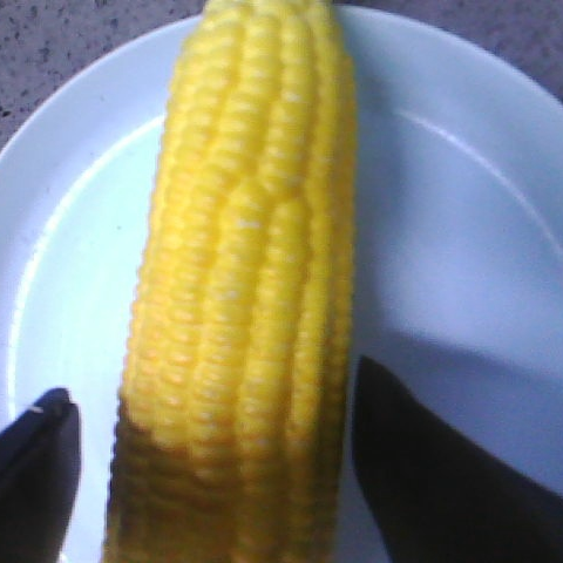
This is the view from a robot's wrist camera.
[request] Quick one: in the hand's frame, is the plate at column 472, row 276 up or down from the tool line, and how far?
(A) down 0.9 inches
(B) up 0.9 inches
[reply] (B) up 0.9 inches
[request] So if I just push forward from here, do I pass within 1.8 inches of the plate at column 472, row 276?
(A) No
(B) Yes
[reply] (A) No
